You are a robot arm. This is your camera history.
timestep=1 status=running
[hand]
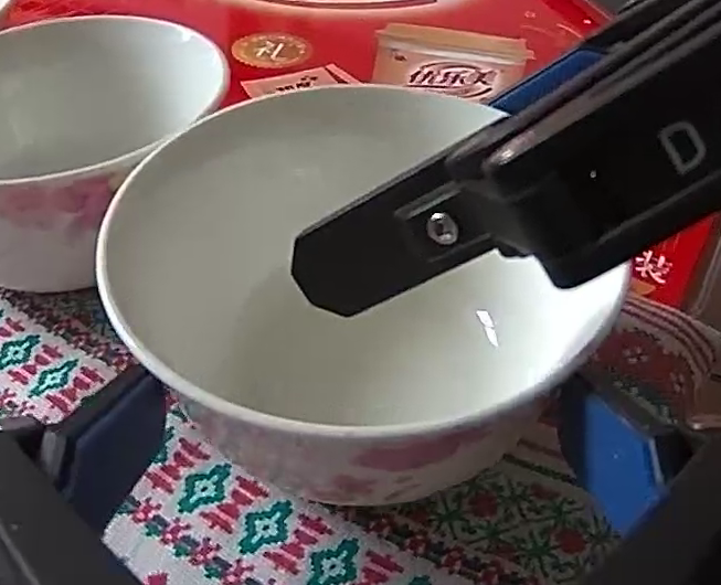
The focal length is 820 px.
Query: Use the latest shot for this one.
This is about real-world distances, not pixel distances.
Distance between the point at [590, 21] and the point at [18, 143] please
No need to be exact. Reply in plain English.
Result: I'd say 0.33 m.
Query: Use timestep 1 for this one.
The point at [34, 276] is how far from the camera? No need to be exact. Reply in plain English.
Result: Its depth is about 0.21 m.
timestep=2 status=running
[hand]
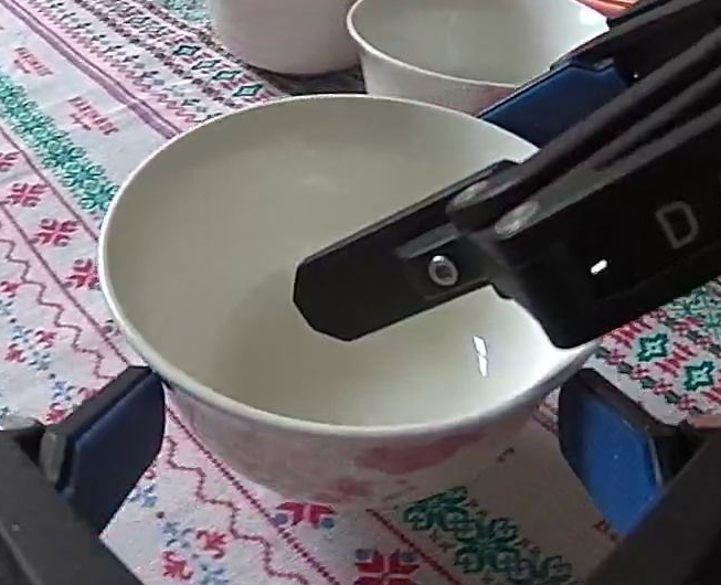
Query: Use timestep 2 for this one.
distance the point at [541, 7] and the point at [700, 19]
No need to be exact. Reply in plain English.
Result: My estimate is 0.18 m.
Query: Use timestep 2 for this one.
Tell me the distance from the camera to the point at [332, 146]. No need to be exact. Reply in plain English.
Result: I'd say 0.20 m.
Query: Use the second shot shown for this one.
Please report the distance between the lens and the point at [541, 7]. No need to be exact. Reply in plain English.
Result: Estimated at 0.34 m.
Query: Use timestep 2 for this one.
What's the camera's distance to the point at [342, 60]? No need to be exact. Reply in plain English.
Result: Maybe 0.36 m.
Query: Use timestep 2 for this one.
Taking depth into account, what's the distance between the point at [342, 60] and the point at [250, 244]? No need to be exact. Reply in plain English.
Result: Close to 0.19 m.
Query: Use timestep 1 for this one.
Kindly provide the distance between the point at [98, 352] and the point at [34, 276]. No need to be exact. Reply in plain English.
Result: Roughly 0.03 m in a straight line.
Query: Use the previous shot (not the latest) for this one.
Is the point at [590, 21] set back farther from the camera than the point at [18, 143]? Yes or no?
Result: Yes.
